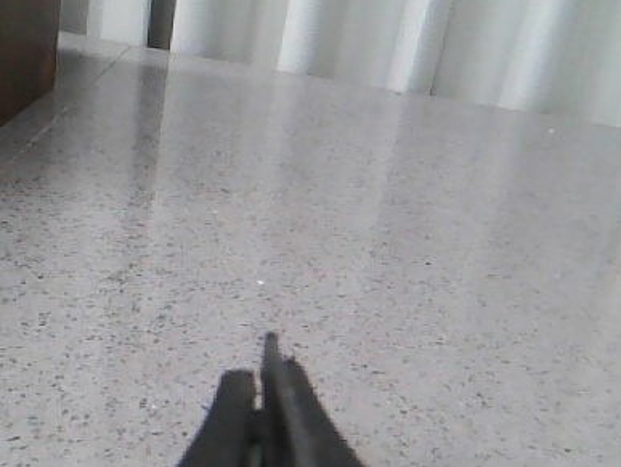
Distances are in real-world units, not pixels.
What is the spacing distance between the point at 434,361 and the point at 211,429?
0.25m

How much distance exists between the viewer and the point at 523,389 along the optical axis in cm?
32.8

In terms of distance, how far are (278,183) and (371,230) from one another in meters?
0.07

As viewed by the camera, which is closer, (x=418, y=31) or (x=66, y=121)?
(x=66, y=121)

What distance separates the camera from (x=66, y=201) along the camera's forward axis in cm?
40.5

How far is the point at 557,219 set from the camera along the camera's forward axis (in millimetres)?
530

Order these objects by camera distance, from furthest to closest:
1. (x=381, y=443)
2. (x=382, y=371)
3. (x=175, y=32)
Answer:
1. (x=175, y=32)
2. (x=382, y=371)
3. (x=381, y=443)

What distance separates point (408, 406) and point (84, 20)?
607 millimetres

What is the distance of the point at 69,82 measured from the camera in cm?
60.5

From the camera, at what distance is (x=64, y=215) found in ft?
1.28

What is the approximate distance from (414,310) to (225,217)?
118 mm

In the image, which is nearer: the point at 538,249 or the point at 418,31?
the point at 538,249

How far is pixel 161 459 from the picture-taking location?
24.6cm

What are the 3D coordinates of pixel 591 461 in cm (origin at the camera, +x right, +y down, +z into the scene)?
(9.9, 8.1, 29.3)

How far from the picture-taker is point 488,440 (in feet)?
0.96

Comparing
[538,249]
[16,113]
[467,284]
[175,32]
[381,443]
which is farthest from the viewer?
[175,32]

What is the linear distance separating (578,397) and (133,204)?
0.768 feet

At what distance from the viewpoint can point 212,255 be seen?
381mm

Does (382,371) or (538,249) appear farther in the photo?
(538,249)

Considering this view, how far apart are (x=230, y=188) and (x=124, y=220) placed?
8.7 centimetres

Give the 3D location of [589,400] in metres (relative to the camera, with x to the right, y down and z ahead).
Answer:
(0.111, 0.067, 0.331)

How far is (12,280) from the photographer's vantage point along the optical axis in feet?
1.06

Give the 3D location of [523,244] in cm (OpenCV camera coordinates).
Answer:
(12.4, 0.6, 47.5)
